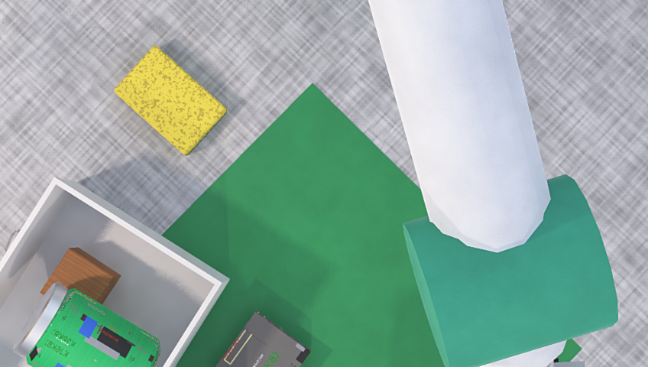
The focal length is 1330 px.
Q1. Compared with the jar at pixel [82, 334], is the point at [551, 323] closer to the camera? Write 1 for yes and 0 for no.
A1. 1

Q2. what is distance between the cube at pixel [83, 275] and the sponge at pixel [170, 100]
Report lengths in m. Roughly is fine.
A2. 0.2

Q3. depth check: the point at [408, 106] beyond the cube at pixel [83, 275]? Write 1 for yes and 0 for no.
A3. 0

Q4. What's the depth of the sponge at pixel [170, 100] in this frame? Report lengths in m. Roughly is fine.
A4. 1.4

